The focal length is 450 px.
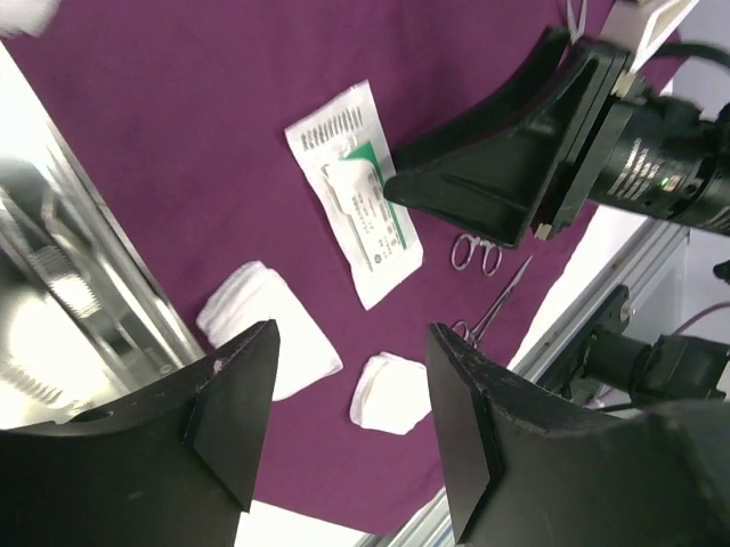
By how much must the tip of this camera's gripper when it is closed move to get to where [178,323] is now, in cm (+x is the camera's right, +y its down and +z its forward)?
(-7.6, 0.2, 4.2)

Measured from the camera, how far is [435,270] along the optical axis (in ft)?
1.11

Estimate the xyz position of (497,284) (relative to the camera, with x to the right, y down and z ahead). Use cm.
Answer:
(11.4, 0.4, 39.3)

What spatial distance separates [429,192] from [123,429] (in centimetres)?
20.7

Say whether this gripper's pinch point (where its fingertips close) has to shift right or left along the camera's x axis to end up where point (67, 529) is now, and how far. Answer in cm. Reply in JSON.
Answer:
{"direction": "left", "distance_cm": 2.9}

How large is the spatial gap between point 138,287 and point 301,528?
22.4 cm

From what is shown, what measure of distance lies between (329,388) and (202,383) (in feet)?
0.70

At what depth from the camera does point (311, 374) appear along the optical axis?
0.27m

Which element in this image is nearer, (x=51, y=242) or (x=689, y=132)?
(x=51, y=242)

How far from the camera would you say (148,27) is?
0.19 metres

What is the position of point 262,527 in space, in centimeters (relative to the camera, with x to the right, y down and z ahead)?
(-6.9, 16.2, 29.0)

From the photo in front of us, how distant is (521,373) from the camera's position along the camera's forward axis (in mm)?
469

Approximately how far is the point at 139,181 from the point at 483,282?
273 millimetres

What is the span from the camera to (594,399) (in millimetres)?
559

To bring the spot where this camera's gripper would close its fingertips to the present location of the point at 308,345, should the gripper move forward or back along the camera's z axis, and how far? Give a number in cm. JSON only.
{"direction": "forward", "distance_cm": 11.2}

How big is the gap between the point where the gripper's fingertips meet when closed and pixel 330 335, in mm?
141

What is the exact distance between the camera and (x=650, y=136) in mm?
220

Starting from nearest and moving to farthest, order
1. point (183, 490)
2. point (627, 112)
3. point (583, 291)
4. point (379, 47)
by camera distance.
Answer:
1. point (183, 490)
2. point (627, 112)
3. point (379, 47)
4. point (583, 291)

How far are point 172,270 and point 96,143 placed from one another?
0.06m

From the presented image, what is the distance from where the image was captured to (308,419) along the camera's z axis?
0.957ft

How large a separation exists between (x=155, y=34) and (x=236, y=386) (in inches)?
6.58

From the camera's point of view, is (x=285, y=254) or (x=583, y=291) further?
(x=583, y=291)

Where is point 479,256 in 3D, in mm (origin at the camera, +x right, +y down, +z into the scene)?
(92, -19, 367)

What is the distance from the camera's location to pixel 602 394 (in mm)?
553

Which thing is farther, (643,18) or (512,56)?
(512,56)

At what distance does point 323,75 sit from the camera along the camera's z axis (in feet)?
0.80

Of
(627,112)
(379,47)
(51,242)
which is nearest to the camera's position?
(51,242)
